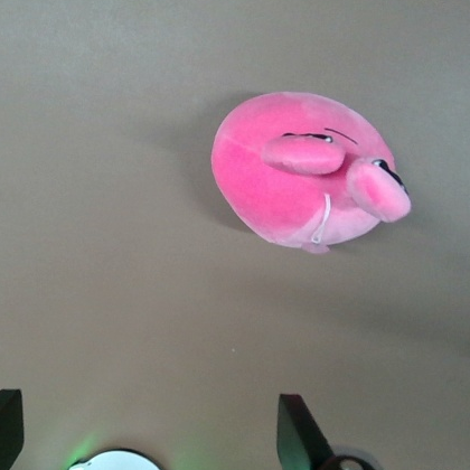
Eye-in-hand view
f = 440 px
> In the left-right direction, how far is the toy at (x=302, y=168) from the fingers? Report lengths in cm. A rough figure will do.
Right: 10 centimeters.
> distance camera the toy at (x=302, y=168)
Report lengths in cm. A rough figure will do.
33 centimeters.
> wrist view, fingers at the toy at (x=302, y=168), up or down?
Up.
